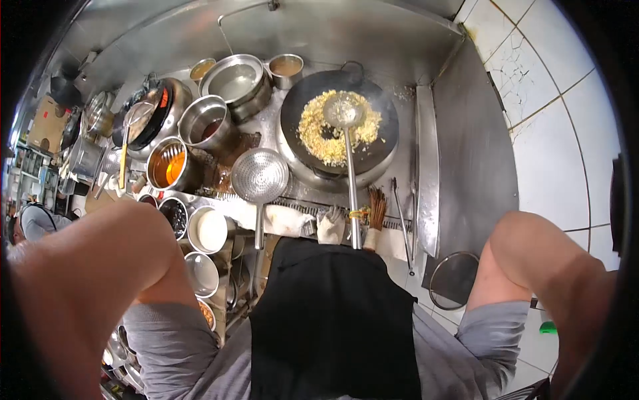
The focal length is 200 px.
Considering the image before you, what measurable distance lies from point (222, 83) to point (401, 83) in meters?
0.980

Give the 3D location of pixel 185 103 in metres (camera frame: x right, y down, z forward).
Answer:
(-0.665, -0.522, 0.805)

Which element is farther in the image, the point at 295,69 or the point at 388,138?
the point at 295,69

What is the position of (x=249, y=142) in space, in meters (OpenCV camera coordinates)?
(-0.294, -0.279, 0.866)

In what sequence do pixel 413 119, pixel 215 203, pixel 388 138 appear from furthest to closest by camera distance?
pixel 413 119 → pixel 215 203 → pixel 388 138

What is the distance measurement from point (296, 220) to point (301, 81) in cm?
53.0

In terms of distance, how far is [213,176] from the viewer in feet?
2.738

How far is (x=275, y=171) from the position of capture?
82.1 cm

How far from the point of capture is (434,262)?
70.9 centimetres

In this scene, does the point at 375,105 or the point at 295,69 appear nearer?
the point at 375,105

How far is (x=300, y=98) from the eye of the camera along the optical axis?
0.707 meters

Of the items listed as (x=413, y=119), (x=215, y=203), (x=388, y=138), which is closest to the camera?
(x=388, y=138)

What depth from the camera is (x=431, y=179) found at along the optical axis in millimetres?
781

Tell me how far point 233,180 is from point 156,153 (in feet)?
1.289

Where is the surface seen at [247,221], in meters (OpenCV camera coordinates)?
(-0.267, 0.066, 0.780)

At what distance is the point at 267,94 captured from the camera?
86.6cm

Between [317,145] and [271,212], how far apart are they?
11.94 inches

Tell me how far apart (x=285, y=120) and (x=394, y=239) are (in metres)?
0.603

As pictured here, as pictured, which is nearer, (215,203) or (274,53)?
(215,203)

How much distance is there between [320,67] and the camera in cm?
90.5

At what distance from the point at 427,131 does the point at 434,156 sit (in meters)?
0.130

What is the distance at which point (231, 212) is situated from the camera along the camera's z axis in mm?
782

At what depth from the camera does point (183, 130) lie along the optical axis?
0.680 metres
